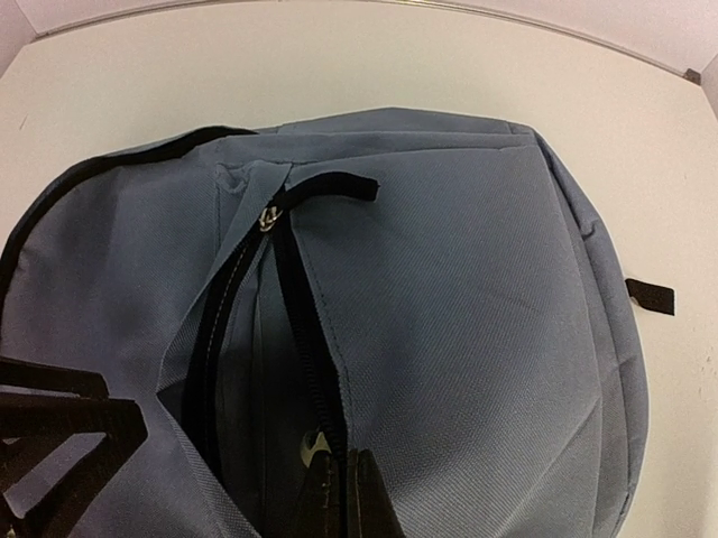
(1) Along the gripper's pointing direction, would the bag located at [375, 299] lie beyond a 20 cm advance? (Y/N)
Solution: N.
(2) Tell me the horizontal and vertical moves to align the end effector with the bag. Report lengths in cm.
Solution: 0.8 cm to the right and 0.8 cm up in the gripper frame.
